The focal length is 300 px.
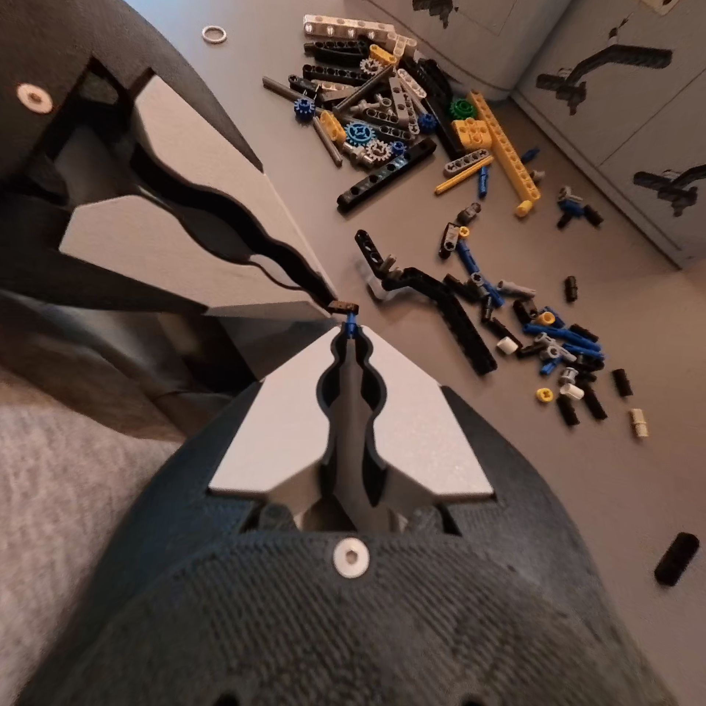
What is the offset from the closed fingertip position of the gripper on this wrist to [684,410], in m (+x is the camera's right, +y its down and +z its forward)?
(0.201, 0.049, 0.026)

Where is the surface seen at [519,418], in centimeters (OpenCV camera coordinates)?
(9.2, 3.6, 16.4)

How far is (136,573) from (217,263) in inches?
3.57

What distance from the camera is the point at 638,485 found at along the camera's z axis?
162mm

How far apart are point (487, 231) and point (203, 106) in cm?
17.1

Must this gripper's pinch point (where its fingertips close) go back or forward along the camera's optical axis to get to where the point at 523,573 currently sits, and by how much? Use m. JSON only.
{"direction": "back", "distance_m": 0.105}

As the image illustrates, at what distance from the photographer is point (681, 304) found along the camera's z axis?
0.662 feet

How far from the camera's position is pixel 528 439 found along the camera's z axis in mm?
161

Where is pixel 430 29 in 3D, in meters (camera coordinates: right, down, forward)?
(0.058, -0.241, 0.221)

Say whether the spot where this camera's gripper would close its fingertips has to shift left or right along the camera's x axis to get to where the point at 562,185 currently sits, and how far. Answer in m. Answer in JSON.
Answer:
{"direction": "right", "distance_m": 0.155}

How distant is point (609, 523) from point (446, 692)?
0.175 meters

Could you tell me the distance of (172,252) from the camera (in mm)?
97

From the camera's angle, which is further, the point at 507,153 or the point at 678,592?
the point at 507,153

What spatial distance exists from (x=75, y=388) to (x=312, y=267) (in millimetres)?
112

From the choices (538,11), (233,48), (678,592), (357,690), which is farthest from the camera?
(233,48)

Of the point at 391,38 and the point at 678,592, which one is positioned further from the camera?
the point at 391,38

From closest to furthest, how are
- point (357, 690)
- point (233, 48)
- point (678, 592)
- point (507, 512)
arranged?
point (357, 690) → point (507, 512) → point (678, 592) → point (233, 48)

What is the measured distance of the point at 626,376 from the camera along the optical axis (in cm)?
18.1

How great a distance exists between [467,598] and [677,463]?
210 mm

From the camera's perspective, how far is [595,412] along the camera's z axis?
0.551 ft

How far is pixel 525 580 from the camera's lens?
4.7cm

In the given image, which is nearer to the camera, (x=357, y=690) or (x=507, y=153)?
(x=357, y=690)

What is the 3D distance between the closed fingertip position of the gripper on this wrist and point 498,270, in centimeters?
10.8

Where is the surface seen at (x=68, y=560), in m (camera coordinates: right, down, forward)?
(-0.078, 0.057, 0.081)

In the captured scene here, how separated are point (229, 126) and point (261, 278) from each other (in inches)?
2.15

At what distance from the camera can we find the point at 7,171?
71 millimetres

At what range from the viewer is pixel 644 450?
16.8cm
